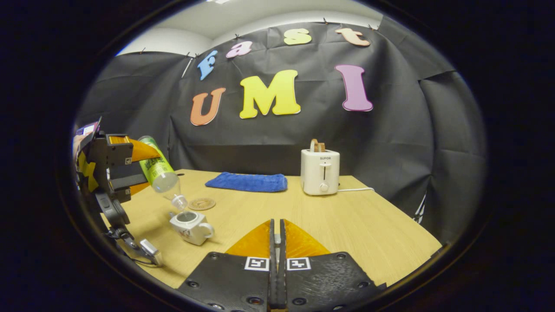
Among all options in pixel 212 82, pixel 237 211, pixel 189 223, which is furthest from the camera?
pixel 212 82

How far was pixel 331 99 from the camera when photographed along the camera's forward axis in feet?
1.898

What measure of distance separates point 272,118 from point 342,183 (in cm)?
51.9

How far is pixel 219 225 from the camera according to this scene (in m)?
0.273

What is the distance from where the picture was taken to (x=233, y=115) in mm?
775

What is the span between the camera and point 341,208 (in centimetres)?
35.0

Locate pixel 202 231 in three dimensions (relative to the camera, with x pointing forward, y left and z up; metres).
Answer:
(0.190, 0.141, -0.148)

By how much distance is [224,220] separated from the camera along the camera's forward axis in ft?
0.987

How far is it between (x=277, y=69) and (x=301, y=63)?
0.153m

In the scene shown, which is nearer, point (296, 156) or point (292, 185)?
point (292, 185)

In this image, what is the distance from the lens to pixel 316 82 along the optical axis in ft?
1.964

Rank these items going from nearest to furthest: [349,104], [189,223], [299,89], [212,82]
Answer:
[189,223] → [349,104] → [299,89] → [212,82]

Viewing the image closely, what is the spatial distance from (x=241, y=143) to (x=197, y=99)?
618 mm

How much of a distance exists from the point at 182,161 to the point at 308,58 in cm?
123.3

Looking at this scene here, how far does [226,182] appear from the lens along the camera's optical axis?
57.7cm

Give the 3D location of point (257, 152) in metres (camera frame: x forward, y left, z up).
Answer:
(0.749, 0.124, 0.045)

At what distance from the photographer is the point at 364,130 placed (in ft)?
1.836

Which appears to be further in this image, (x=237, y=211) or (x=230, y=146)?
(x=230, y=146)

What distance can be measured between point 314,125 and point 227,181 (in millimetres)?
509

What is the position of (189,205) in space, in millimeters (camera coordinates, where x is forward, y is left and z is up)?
(346, 286, -166)

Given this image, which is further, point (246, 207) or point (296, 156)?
point (296, 156)

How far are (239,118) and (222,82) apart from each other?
0.402 meters

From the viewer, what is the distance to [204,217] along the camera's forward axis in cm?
20.8
